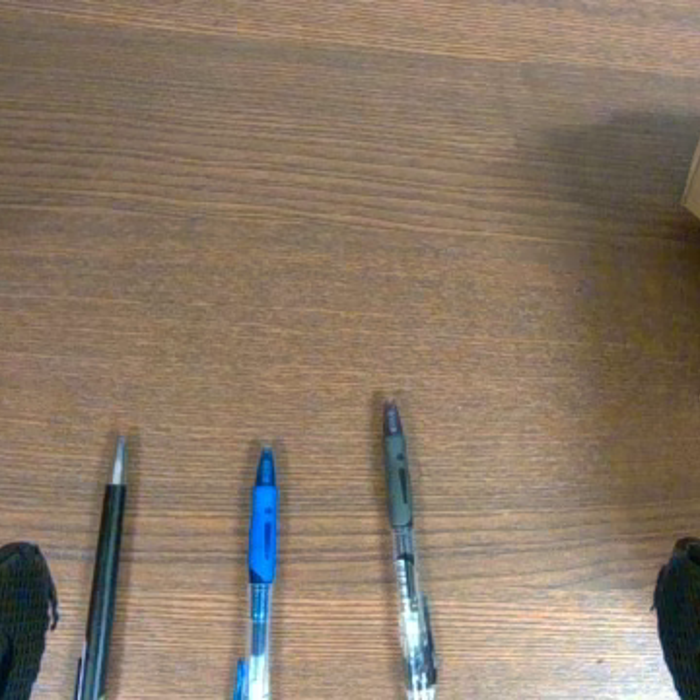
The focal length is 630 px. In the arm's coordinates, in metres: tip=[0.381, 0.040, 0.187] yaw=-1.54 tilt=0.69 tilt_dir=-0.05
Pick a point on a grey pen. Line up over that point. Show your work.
Grey pen: at (415, 605)
Where the gripper would land: (331, 523)
Error right in the picture ≈ 0.038 m
Error up in the picture ≈ -0.034 m
Picture right, in the arm's axes = (cos(yaw), sin(yaw)) = (cos(-1.54), sin(-1.54)) = (0.031, -1.000)
Picture up, in the arm's axes = (-sin(yaw), cos(yaw)) = (1.000, 0.031)
Move = error right × picture right + error up × picture up = 0.038 × (0.031, -1.000) + (-0.034) × (1.000, 0.031) = (-0.033, -0.039) m
New position = tip + move = (0.381, 0.040) + (-0.033, -0.039) = (0.348, 0.001) m
Length of the move = √((-0.033)² + (-0.039)²) = 0.051 m
Lined up before moving (within 0.02 m)? 0.051 ≥ 0.02, so no
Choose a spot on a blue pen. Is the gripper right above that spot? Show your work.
Blue pen: at (265, 516)
Where the gripper would land: (331, 523)
Error right in the picture ≈ -0.029 m
Error up in the picture ≈ 0.004 m
Picture right, in the arm's axes = (cos(yaw), sin(yaw)) = (cos(-1.54), sin(-1.54)) = (0.031, -1.000)
Picture up, in the arm's axes = (-sin(yaw), cos(yaw)) = (1.000, 0.031)
Move = error right × picture right + error up × picture up = -0.029 × (0.031, -1.000) + 0.004 × (1.000, 0.031) = (0.003, 0.029) m
New position = tip + move = (0.381, 0.040) + (0.003, 0.029) = (0.384, 0.069) m
Length of the move = √(0.003² + 0.029²) = 0.029 m
Lined up (within 0.02 m)? 0.029 ≥ 0.02, so no
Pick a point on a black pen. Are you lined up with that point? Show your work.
Black pen: at (92, 667)
Where the gripper would land: (331, 523)
Error right in the picture ≈ -0.099 m
Error up in the picture ≈ -0.059 m
Picture right, in the arm's axes = (cos(yaw), sin(yaw)) = (cos(-1.54), sin(-1.54)) = (0.031, -1.000)
Picture up, in the arm's axes = (-sin(yaw), cos(yaw)) = (1.000, 0.031)
Move = error right × picture right + error up × picture up = -0.099 × (0.031, -1.000) + (-0.059) × (1.000, 0.031) = (-0.062, 0.097) m
New position = tip + move = (0.381, 0.040) + (-0.062, 0.097) = (0.319, 0.137) m
Length of the move = √((-0.062)² + 0.097²) = 0.115 m
Lined up (within 0.02 m)? 0.115 ≥ 0.02, so no
